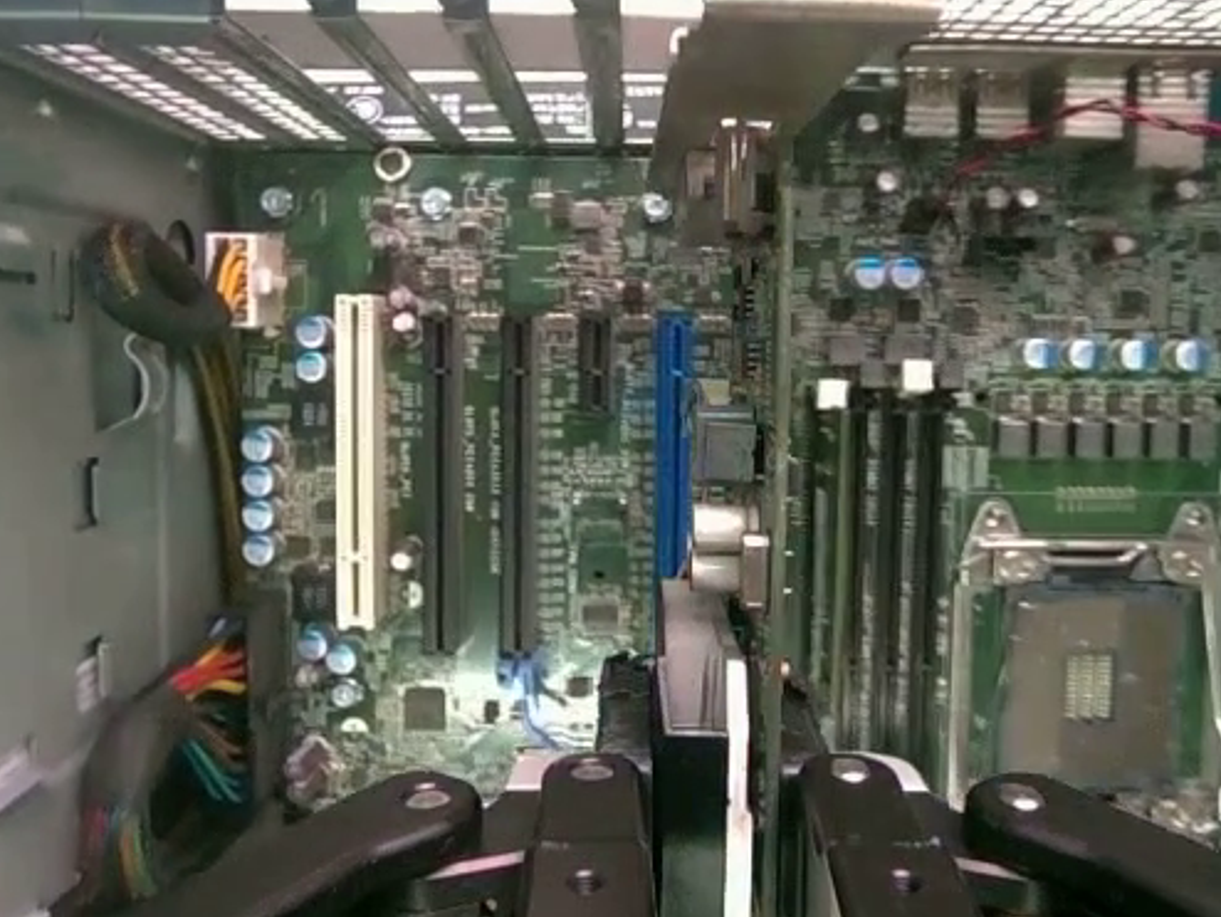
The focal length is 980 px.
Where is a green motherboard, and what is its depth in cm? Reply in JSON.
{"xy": [532, 502], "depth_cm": 25.4}
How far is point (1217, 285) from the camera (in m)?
0.26
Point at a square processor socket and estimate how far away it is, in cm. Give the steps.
Pixel: (1091, 676)
Opposite edges: (1002, 689), (1185, 689)
Span in the image = 1185 - 1002 = 183 px
Real span ≈ 5.1 cm
Distance from the camera = focal length × real span / span in the image = 980 × 5.1 / 183 = 27.3 cm
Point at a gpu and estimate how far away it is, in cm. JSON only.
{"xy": [700, 774], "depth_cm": 11.6}
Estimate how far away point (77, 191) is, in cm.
19.5
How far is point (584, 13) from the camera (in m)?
0.15
